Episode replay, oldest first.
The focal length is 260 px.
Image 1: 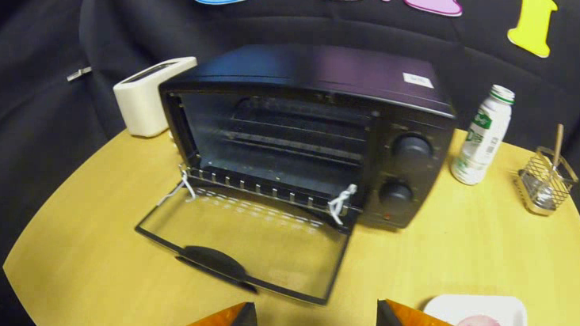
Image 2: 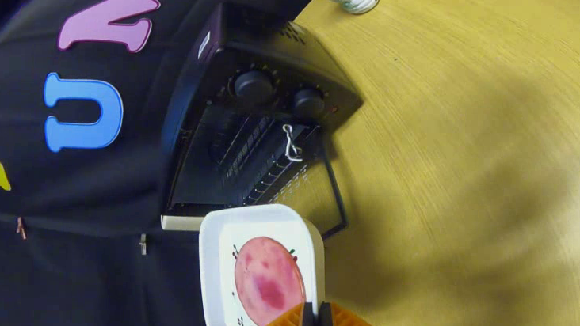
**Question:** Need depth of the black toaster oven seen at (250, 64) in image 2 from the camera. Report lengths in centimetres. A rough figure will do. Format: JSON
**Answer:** {"answer_cm": 22}

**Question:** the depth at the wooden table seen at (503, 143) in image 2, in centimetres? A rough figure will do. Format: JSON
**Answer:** {"answer_cm": 16}

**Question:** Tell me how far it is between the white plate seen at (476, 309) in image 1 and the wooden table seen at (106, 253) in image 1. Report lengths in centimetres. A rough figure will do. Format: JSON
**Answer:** {"answer_cm": 52}

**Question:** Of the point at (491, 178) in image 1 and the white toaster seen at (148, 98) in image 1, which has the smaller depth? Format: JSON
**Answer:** {"answer": "point at (491, 178) in image 1"}

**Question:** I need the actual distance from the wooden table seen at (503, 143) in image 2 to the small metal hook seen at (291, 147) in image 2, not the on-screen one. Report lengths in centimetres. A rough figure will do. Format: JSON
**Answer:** {"answer_cm": 23}

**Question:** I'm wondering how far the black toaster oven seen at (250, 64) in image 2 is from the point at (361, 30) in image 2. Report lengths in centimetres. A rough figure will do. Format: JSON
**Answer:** {"answer_cm": 23}

